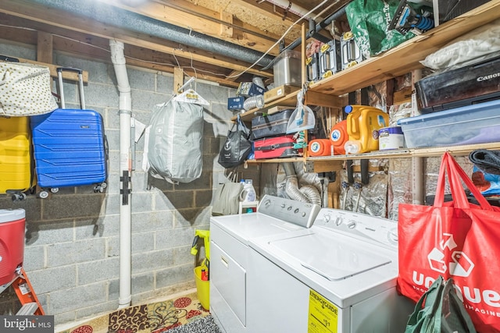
[request] Tell me if the blue suitcase at column 69, row 146 would slide into a 0.6 m opening without touching the sides. Format: JSON
[reply] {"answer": true}
[request] Does a 0.59 m opening suffice to grasp the hanging clothes cover at column 176, row 142 across its width? Format: JSON
[reply] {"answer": true}
[request] Give me the range from the camera to the hanging clothes cover at column 176, row 142. Measure in m. Roughly is fine. Format: JSON
[reply] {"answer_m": 1.8}
[request] Give the depth of the washer lid at column 332, row 255 relative to the camera. Measure in m. Roughly is fine. Format: JSON
[reply] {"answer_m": 1.2}
[request] What's the physical length of the concrete block at column 72, row 206, in m? Roughly is fine. Format: JSON
[reply] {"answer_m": 0.4}
[request] Looking at this photo, what's the depth of the blue suitcase at column 69, row 146, in m? Roughly is fine. Format: JSON
[reply] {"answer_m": 1.6}
